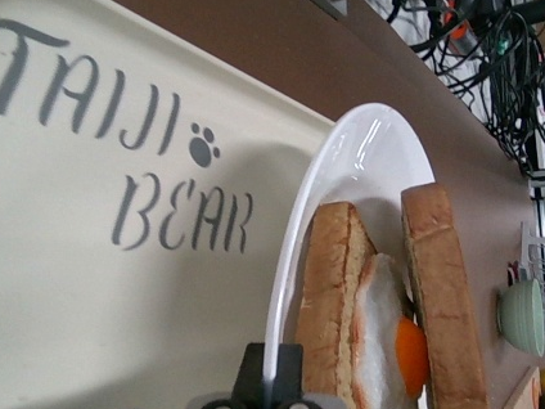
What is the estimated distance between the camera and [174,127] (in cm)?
21.1

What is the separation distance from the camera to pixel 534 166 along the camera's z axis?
128.9 centimetres

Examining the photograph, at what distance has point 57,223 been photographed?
165mm

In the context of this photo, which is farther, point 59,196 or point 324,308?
point 324,308

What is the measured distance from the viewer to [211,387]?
218mm

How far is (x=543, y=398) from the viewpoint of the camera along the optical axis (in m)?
0.950

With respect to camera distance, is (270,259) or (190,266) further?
(270,259)

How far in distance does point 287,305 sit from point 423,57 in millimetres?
451

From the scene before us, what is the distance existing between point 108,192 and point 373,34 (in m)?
0.311

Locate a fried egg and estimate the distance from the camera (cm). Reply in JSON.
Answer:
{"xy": [383, 333], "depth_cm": 20.2}

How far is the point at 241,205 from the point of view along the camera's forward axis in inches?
9.59

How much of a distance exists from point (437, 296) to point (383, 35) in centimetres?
31.1

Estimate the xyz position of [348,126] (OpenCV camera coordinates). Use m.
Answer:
(0.030, -0.031, 0.194)

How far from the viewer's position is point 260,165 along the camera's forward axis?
0.259m

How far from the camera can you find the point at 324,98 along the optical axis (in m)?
0.330

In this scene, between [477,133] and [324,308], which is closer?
[324,308]

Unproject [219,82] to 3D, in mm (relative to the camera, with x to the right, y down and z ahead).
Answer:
(-25, -57, 233)

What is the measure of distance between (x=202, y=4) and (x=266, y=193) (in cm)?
9.8
